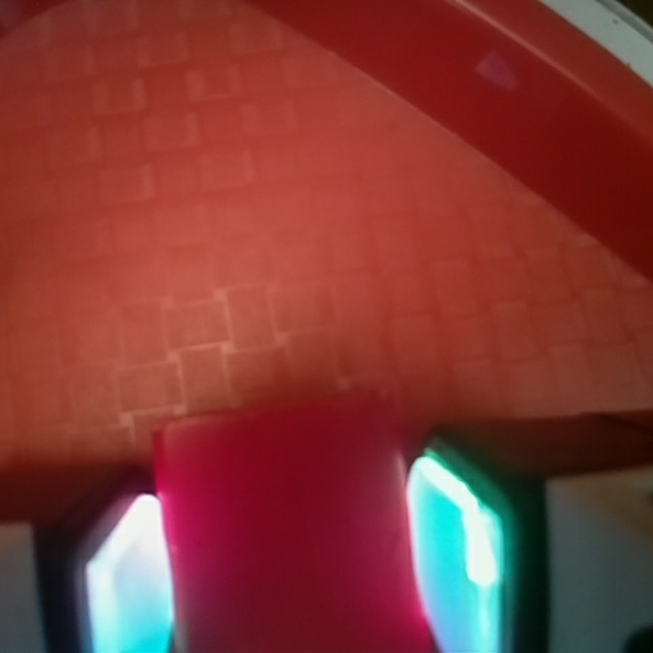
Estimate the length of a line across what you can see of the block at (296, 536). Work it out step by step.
Real size ≈ 2.9 cm
Edges: (170, 556), (408, 520)
Size in pixels = sqrt((408 - 170)^2 + (556 - 520)^2) = 241 px
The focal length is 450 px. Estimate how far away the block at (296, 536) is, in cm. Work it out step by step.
Distance = focal length * real size / size in pixels = 450 * 2.9 / 241 = 5.4 cm
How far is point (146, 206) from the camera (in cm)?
7.1
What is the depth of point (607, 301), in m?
0.075
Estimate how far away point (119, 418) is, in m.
0.067
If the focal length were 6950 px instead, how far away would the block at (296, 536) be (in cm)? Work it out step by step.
Distance = focal length * real size / size in pixels = 6950 * 2.9 / 241 = 83.6 cm
